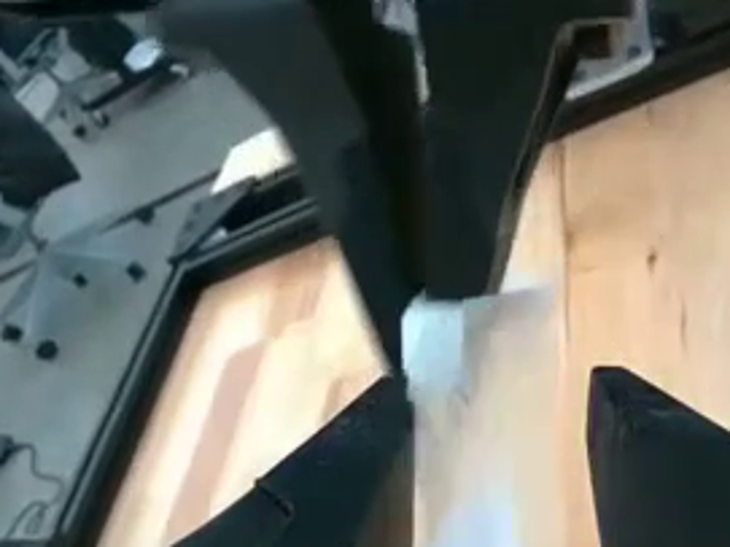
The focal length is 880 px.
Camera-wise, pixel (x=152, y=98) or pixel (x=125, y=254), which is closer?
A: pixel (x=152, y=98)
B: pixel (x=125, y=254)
B

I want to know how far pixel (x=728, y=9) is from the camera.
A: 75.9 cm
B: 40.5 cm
B

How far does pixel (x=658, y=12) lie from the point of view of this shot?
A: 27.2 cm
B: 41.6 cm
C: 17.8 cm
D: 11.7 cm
B

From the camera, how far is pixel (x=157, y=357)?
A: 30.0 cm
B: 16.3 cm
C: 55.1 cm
C

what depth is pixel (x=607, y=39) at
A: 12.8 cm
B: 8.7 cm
A

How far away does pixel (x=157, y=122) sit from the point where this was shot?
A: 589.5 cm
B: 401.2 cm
B

